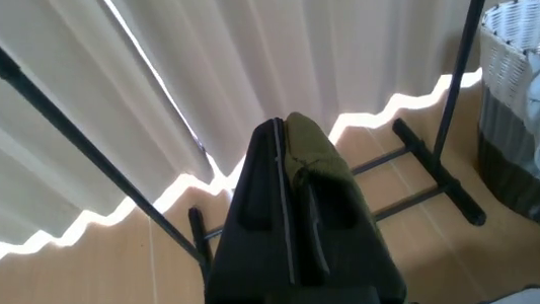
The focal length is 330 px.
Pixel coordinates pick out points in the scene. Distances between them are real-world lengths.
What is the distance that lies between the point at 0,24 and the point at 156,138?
1.512 feet

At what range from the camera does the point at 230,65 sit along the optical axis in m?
0.859

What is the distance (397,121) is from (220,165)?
0.627m

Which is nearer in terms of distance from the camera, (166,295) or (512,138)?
(512,138)

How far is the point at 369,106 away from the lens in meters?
1.138

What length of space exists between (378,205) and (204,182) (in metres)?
0.582

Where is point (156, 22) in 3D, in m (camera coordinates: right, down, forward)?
(-0.259, -0.293, 0.726)

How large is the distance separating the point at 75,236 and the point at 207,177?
21.13 inches

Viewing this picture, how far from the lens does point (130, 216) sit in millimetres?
1170

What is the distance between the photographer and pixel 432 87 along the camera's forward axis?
1.137 m

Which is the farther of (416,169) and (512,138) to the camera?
(416,169)

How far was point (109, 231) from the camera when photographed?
1154 millimetres

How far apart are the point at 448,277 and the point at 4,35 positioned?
3.751ft

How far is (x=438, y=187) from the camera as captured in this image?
38.22 inches

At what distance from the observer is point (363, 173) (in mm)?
1060

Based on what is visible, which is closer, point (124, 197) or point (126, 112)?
point (126, 112)

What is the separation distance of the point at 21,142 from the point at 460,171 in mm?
1244

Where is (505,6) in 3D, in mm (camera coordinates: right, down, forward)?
(512, -318, 723)

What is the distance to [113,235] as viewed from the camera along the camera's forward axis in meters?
1.140

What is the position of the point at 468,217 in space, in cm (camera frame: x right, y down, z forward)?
(53.1, 17.5, 90.1)

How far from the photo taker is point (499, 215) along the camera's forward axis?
897 millimetres
